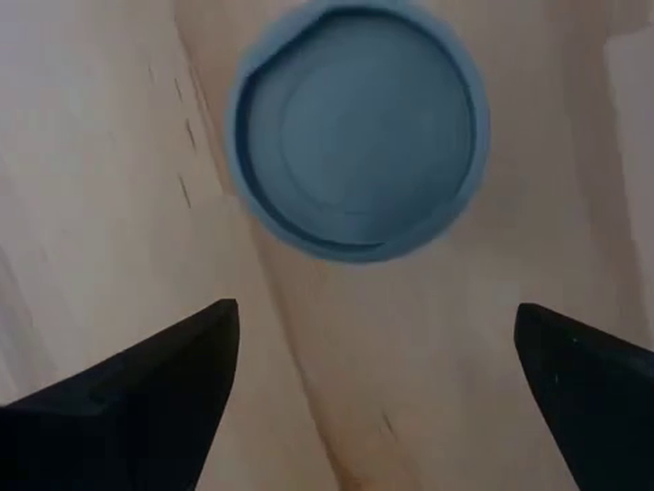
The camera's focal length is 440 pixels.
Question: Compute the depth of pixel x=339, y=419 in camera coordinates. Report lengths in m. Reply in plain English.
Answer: Pixel x=339, y=419 is at a depth of 0.193m.

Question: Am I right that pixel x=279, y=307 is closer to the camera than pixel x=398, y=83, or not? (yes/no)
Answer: no

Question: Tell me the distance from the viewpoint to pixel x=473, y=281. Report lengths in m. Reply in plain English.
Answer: The camera's distance to pixel x=473, y=281 comes out to 0.169m.

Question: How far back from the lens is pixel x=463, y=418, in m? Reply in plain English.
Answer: From the lens, pixel x=463, y=418 is about 0.183m away.

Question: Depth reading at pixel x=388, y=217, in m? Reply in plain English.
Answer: Pixel x=388, y=217 sits 0.115m from the camera.

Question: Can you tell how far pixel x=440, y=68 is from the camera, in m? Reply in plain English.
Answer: Along the camera's viewing axis, pixel x=440, y=68 is 0.105m out.

